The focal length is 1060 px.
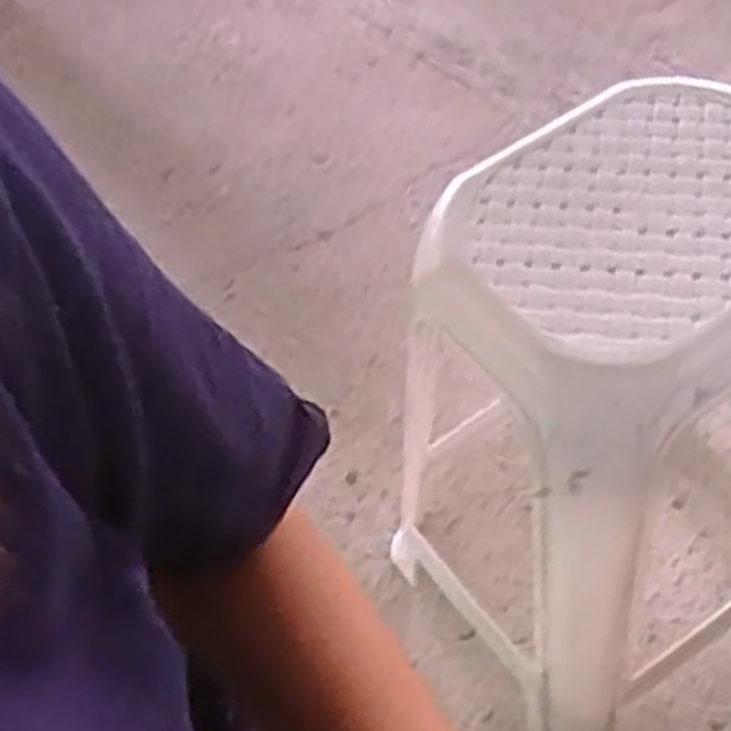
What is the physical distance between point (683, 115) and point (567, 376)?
24.0cm

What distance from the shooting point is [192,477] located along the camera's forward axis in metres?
0.335

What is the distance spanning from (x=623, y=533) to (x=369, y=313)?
78.7cm

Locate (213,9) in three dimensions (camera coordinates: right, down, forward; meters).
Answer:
(-0.245, -0.583, 1.820)

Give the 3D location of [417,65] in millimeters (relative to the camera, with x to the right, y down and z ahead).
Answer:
(81, -453, 1645)

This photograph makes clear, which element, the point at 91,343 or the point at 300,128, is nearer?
the point at 91,343

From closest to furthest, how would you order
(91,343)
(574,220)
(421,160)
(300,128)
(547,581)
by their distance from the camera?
(91,343) < (574,220) < (547,581) < (421,160) < (300,128)

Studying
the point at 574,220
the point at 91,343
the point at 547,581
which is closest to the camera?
the point at 91,343

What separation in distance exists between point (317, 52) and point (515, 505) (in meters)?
0.798

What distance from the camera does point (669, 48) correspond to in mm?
1533

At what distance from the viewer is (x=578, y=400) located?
736mm

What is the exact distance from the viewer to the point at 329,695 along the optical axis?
1.093 feet

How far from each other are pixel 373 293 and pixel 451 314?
0.741m

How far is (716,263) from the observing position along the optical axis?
0.743 meters

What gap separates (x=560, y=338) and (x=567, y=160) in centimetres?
16.3

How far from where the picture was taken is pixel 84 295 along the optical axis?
24.5cm

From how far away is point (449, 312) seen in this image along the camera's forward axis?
2.590ft

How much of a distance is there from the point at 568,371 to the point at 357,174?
93.6 centimetres

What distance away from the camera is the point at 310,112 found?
5.518 feet

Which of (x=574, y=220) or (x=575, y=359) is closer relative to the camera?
(x=575, y=359)

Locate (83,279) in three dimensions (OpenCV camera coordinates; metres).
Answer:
(-0.062, -0.019, 0.245)

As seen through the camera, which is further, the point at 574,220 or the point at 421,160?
the point at 421,160

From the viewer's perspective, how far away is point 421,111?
162.2 centimetres
